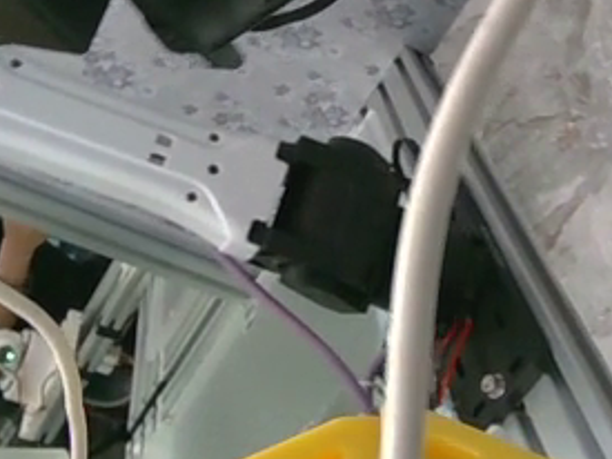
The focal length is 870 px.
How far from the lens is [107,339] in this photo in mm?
1370

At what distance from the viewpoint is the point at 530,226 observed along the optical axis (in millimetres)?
518

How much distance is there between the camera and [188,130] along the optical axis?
1.544 ft

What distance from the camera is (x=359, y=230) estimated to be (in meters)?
0.479

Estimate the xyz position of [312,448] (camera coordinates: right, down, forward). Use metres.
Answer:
(0.001, 0.020, 0.085)

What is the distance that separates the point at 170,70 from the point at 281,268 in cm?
35.5

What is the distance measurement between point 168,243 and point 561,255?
425mm

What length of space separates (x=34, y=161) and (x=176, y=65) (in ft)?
1.129

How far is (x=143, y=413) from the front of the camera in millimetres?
1081

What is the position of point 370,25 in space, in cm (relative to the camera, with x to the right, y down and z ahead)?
(5.9, -18.7, 78.1)

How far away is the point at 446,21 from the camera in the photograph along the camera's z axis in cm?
78.6

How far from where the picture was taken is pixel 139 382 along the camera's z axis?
3.740ft

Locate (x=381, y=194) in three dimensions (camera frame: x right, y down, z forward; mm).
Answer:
(43, -20, 489)

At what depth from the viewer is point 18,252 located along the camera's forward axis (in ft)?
5.019

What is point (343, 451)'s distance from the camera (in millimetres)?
84

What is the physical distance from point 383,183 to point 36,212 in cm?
35.7
